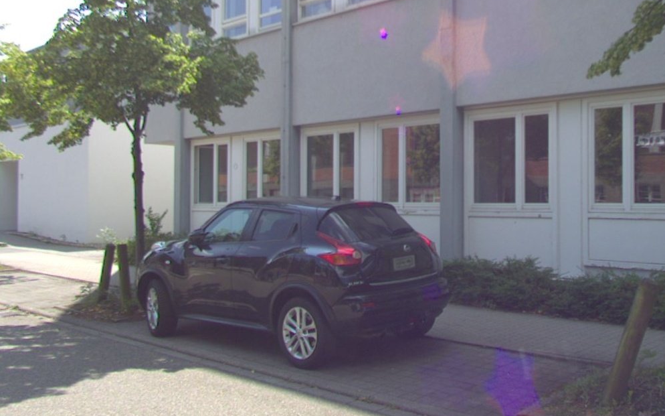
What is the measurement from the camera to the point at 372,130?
1365 centimetres

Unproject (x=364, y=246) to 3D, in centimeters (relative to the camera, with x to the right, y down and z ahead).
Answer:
(31, 35, 625)

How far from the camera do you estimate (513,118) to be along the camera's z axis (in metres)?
11.2

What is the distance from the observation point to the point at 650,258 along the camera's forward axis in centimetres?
946

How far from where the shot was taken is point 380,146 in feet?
44.3

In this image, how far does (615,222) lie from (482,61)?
3565 mm

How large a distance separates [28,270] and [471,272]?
1167cm

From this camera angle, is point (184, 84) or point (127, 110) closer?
point (184, 84)

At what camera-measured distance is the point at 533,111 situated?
428 inches

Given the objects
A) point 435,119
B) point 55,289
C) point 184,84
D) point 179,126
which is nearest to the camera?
point 184,84

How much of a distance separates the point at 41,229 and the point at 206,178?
1046cm

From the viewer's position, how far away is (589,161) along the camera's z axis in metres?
10.1

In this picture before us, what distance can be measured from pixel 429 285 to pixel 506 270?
2.99 meters

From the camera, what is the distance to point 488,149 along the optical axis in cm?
1249

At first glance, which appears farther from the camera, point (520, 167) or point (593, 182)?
point (520, 167)

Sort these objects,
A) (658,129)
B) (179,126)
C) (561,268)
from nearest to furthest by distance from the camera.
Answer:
(561,268), (658,129), (179,126)

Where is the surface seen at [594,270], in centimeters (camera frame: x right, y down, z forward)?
(411, 97, 1012)

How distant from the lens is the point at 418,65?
491 inches

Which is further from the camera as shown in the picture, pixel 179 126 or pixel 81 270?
pixel 179 126

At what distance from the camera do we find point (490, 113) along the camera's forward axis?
11504 mm

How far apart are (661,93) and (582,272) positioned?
294cm

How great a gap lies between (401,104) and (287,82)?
3.42 meters

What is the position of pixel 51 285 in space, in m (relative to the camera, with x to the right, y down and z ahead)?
(-5.52, 1.47, 14.04)
